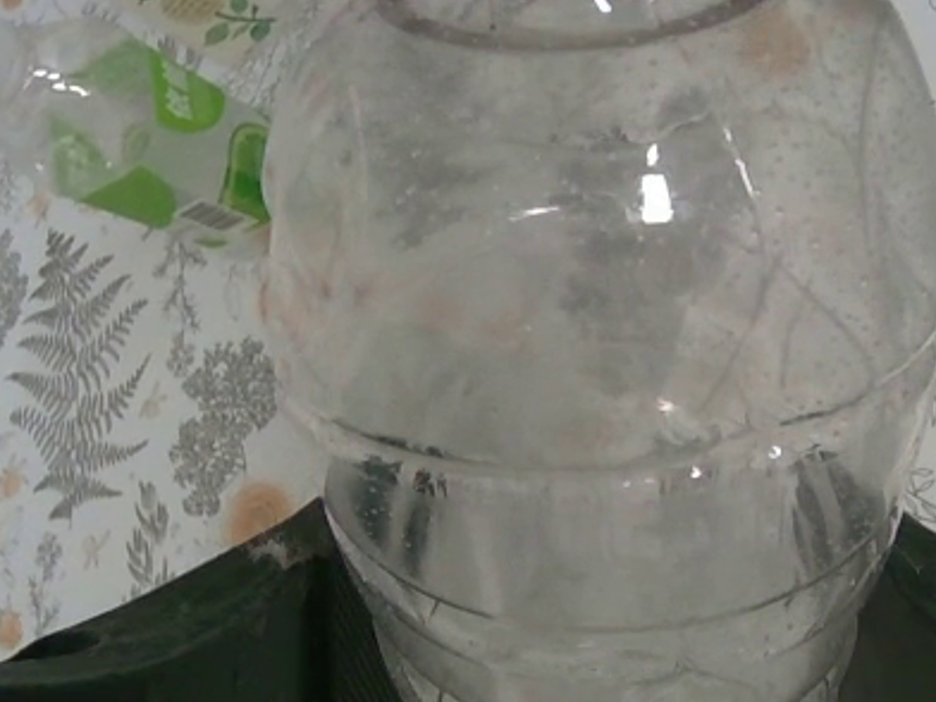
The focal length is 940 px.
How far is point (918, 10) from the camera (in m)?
0.346
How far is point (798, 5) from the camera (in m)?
0.342
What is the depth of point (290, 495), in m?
0.414
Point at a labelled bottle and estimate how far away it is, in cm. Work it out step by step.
Pixel: (115, 127)
Edge pixels: (64, 197), (123, 33)
Span in pixels = √((123 − 64)² + (197 − 33)²) = 174 px
Actual span ≈ 6.6 cm
Depth = focal length × actual span ÷ span in pixels = 940 × 6.6 ÷ 174 = 35.7 cm
